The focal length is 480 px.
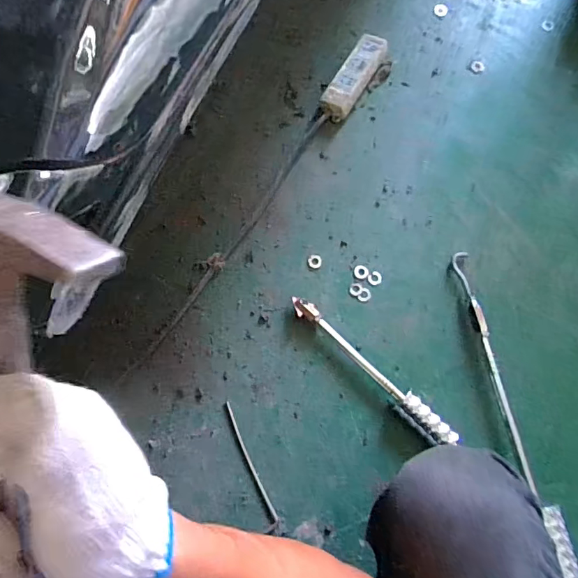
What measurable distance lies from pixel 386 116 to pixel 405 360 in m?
0.47

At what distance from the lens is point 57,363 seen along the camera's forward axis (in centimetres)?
72.9

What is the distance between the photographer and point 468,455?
1.336ft

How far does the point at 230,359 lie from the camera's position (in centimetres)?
78.9

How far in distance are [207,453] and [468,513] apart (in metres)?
0.48

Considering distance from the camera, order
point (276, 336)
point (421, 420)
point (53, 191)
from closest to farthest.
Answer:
point (53, 191) < point (421, 420) < point (276, 336)

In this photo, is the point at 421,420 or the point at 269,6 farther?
the point at 269,6

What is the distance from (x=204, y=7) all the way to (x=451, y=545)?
42.2cm

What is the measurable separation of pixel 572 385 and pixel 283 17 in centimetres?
86.7

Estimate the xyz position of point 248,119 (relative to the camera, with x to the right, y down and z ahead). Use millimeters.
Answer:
(-75, -318, 894)

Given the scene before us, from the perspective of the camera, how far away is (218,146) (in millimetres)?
876

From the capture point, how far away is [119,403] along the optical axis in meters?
0.74

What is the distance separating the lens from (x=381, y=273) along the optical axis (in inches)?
33.06

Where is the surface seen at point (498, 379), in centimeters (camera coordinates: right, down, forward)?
(33.0, 14.3, 75.5)

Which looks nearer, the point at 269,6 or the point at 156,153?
the point at 156,153

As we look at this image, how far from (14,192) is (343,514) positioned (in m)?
0.66

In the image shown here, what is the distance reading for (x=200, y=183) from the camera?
0.86 metres

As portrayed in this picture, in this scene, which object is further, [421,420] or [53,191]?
[421,420]

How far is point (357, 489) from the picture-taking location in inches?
28.98

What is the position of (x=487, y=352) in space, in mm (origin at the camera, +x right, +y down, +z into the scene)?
(320, 102, 771)

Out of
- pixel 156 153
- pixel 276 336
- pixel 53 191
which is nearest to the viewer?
pixel 53 191

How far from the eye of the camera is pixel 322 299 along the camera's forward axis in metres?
0.82

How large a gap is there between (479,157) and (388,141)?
17.6 centimetres
